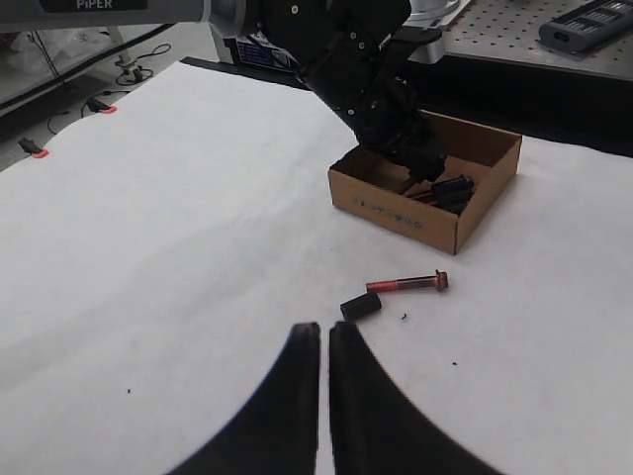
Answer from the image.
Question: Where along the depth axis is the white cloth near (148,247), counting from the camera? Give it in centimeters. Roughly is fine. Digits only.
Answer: 54

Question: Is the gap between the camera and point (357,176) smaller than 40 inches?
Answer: Yes.

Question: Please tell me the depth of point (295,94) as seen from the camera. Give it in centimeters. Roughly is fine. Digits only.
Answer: 74

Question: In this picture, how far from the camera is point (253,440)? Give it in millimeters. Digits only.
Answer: 69

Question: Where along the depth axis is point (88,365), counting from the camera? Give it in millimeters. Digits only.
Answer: 437

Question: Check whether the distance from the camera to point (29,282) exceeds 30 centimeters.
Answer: Yes.

